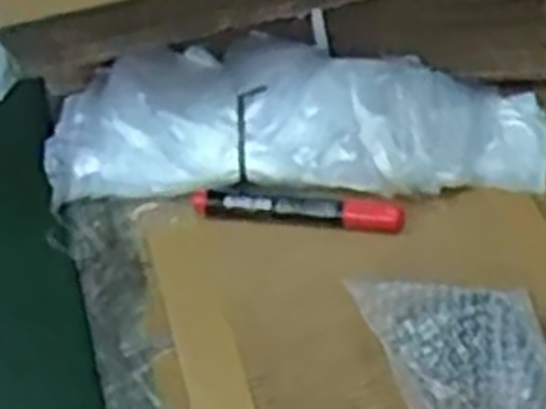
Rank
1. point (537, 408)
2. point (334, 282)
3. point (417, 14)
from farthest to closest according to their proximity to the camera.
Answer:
1. point (417, 14)
2. point (334, 282)
3. point (537, 408)

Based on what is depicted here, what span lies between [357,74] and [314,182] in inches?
3.16

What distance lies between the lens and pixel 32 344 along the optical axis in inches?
31.28

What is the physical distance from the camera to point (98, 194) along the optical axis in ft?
2.50

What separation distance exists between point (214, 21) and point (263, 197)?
117 millimetres

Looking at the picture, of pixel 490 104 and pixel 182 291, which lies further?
pixel 490 104

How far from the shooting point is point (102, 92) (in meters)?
0.78

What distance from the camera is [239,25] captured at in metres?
0.76

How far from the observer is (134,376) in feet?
2.17

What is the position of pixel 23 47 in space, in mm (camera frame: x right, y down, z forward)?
(-150, -94, 702)

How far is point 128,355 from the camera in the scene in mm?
673

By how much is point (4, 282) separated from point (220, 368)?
0.22 metres

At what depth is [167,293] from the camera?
0.69 m

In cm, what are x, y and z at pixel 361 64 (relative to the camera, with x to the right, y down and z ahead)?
(5.8, -9.1, 75.3)

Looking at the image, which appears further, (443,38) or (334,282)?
(443,38)

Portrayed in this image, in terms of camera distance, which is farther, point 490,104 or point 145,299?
point 490,104

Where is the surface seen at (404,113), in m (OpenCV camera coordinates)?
(0.083, -0.058, 0.734)

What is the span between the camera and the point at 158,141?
751mm

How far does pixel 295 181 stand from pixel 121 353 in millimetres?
152

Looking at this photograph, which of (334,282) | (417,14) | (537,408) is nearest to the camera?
(537,408)

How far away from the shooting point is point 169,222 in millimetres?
734

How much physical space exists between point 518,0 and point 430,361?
0.29 meters

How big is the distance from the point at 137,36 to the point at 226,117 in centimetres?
7.7
